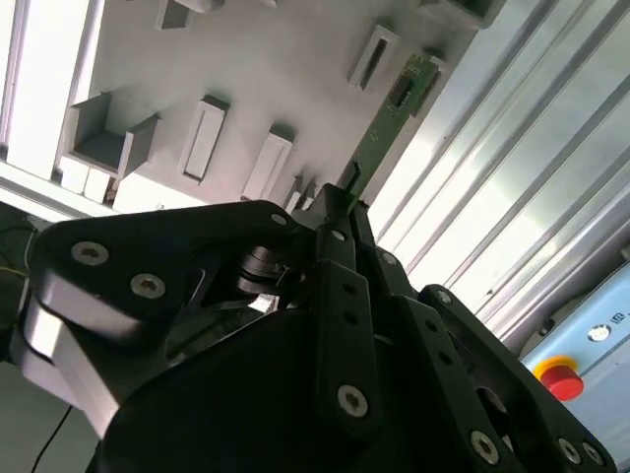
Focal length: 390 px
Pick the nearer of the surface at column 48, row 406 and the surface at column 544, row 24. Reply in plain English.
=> The surface at column 544, row 24 sits closer.
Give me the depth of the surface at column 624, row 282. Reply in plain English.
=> Roughly 11.1 inches from the viewpoint.
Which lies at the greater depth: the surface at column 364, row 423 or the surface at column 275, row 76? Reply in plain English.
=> The surface at column 275, row 76.
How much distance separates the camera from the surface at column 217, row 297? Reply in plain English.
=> It's 4.1 inches away.
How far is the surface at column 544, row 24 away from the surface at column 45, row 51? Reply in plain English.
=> Around 12.4 inches, point to point.
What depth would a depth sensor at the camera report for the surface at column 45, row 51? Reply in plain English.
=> Roughly 9.8 inches from the viewpoint.
